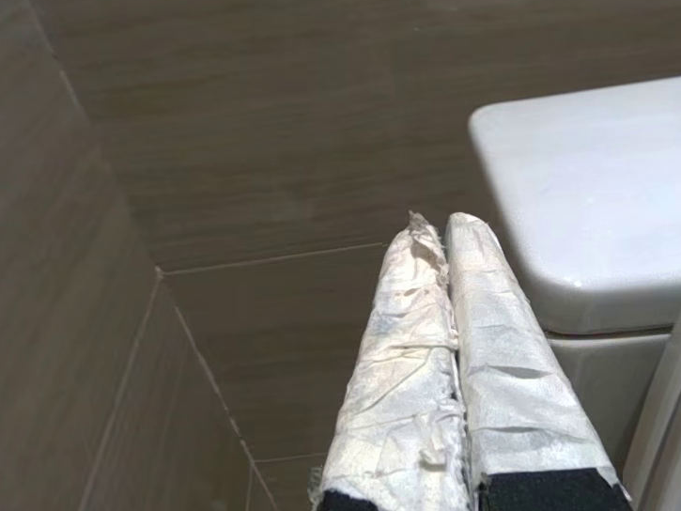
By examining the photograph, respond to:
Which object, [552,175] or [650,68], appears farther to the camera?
[650,68]

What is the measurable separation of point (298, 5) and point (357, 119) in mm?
115

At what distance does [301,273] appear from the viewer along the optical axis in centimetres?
66.2

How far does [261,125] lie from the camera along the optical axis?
564mm

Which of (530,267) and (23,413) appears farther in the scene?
(23,413)

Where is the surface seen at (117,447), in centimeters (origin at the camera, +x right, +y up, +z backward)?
(-17.3, -15.1, -48.1)

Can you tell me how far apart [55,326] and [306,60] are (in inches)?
11.41

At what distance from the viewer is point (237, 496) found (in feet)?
2.48

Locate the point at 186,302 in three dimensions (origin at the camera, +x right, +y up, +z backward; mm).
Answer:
(-165, -52, -672)

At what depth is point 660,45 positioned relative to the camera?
20.14 inches

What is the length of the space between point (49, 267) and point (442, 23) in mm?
357

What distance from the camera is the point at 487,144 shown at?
14.45 inches

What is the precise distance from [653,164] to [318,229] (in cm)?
37.5

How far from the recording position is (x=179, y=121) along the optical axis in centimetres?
55.7

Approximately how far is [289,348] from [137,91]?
327 millimetres

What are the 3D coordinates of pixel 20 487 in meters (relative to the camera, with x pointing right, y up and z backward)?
(-0.183, -0.134, -0.354)

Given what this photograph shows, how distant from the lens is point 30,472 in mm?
366

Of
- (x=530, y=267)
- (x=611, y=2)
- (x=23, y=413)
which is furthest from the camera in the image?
(x=611, y=2)

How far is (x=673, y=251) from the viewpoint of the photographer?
0.856ft

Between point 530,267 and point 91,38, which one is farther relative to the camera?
point 91,38

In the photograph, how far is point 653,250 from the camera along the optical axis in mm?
263

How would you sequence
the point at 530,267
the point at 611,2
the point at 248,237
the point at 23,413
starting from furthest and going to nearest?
1. the point at 248,237
2. the point at 611,2
3. the point at 23,413
4. the point at 530,267

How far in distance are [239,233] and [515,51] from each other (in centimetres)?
31.5
